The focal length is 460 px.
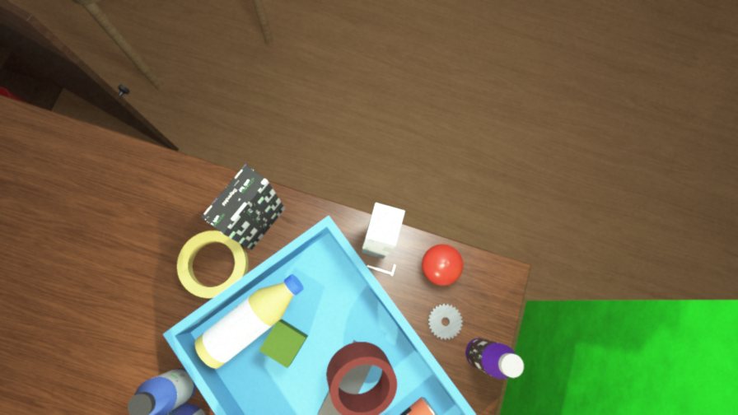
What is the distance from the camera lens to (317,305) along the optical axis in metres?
0.765

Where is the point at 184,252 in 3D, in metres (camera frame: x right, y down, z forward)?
(-0.301, 0.073, 0.750)

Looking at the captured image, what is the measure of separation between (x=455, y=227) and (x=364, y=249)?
0.748m

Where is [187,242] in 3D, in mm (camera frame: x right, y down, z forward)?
(-298, 57, 754)

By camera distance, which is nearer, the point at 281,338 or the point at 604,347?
the point at 281,338

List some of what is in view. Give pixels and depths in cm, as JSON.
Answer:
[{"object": "gear", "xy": [451, 324], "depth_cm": 76.5}, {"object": "bottle", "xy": [493, 358], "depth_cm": 64.5}, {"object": "box", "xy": [382, 230], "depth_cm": 60.1}]

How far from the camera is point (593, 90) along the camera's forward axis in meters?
1.548

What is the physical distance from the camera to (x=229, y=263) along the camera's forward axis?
0.774m

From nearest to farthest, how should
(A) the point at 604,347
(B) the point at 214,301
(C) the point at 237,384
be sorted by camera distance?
1. (B) the point at 214,301
2. (C) the point at 237,384
3. (A) the point at 604,347

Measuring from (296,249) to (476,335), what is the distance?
33.5 cm

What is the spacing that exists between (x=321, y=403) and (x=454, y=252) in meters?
0.323

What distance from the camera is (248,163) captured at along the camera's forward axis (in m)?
1.435

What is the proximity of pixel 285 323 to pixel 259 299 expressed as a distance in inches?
3.33

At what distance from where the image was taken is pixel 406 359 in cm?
75.6

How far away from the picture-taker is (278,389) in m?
0.736

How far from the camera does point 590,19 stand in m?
1.603

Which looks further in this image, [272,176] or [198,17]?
[198,17]

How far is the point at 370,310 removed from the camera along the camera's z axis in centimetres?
76.8
